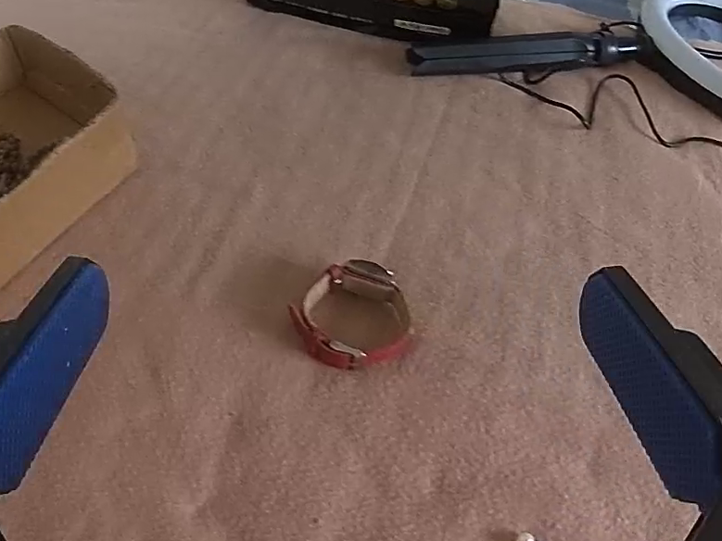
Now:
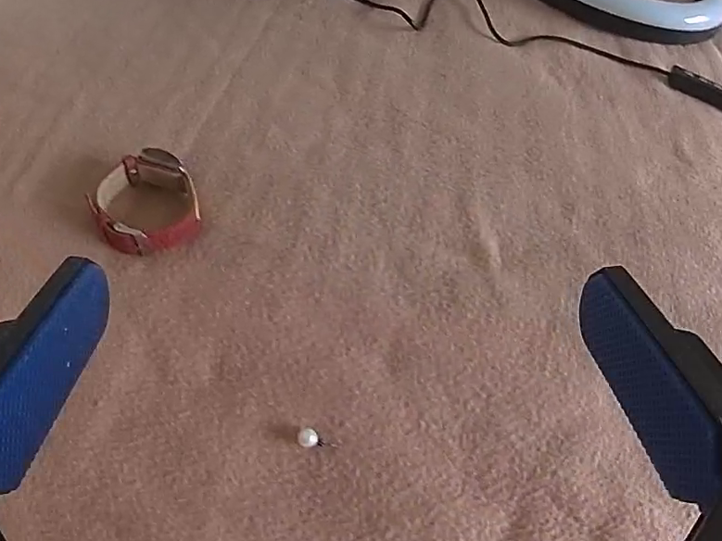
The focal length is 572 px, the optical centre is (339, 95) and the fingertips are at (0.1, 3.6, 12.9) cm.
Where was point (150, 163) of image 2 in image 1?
[358, 274]
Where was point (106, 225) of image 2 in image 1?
[319, 342]
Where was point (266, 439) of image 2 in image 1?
out of view
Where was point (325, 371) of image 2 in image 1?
[539, 480]
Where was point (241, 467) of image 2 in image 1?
out of view
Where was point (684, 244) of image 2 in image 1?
out of view
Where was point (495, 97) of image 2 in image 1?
[663, 203]
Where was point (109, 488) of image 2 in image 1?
out of view
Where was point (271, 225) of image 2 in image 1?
[479, 338]
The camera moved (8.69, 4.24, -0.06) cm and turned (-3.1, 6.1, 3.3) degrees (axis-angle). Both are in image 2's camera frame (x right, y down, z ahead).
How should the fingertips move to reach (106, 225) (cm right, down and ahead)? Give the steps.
Same point in image 1: (319, 342)
Lens distortion: too large to triangulate
Estimated depth ≈ 26.8 cm
Right of the camera ≈ -11.8 cm
Down from the camera ≈ 6.6 cm
Offset = (right, down, depth) − fingertips = (-11.8, 6.6, 26.8) − (0.1, 3.6, 12.9) = (-11.9, 3.0, 13.9) cm
Between the fingers? no
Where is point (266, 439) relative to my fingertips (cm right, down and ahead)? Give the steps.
Same point in image 1: out of view, so can't triangulate
Estimated depth ≈ 20.9 cm
Right of the camera ≈ -3.1 cm
Down from the camera ≈ 14.6 cm
Offset = (right, down, depth) − fingertips = (-3.1, 14.6, 20.9) − (0.1, 3.6, 12.9) = (-3.2, 11.0, 8.0) cm
Between the fingers? no
